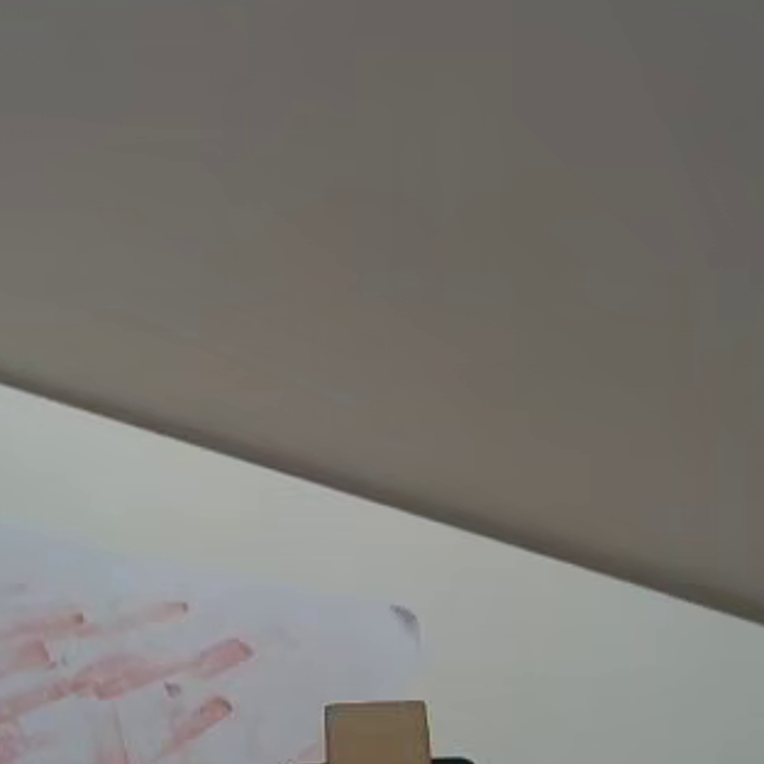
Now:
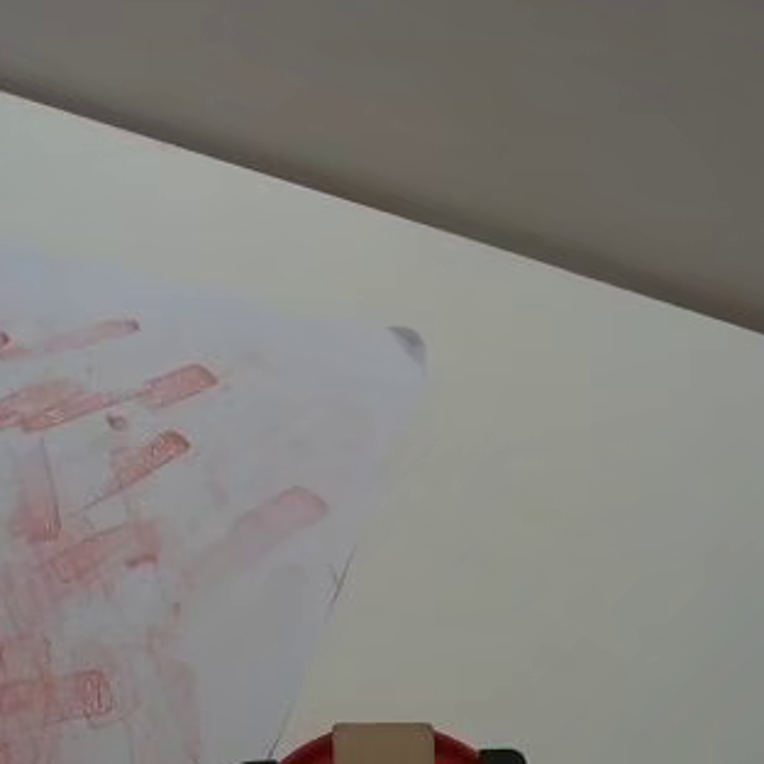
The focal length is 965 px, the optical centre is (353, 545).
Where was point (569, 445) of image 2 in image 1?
[537, 701]
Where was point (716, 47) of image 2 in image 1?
[628, 404]
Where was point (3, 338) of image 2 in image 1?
[79, 618]
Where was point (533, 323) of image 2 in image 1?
[504, 599]
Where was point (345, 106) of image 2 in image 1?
[350, 429]
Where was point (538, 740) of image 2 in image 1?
out of view
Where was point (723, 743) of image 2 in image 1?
out of view
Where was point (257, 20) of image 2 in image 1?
[281, 369]
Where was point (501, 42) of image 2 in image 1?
[469, 393]
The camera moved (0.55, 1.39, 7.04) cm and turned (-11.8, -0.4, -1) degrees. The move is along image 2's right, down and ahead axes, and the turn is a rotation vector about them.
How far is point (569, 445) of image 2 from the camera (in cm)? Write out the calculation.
In image 1: (537, 701)
Lens distortion: small
Without the rotation = (537, 701) rotated by (11.8, 0.4, 1) degrees = (541, 504)
Shift in y = 504 - 445 = 59 px
Pixels from centre = 504 - 545 = -41 px
Depth = (focal length * move down - pixels from centre * move ahead) / shift = (965 * 1.39 - (-41) * 7.04) / 59 = (1341.35 - (-288.64)) / 59 = 1629.99 / 59 = 27.6 cm
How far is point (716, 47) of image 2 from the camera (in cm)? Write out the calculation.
In image 1: (628, 404)
Lens distortion: small
Without the rotation = (628, 404) rotated by (11.8, 0.4, 1) degrees = (655, 196)
Shift in y = 196 - 47 = 149 px
Pixels from centre = 196 - 545 = -349 px
Depth = (focal length * move down - pixels from centre * move ahead) / shift = (965 * 1.39 - (-349) * 7.04) / 149 = (1341.35 - (-2456.96)) / 149 = 3798.31 / 149 = 25.5 cm
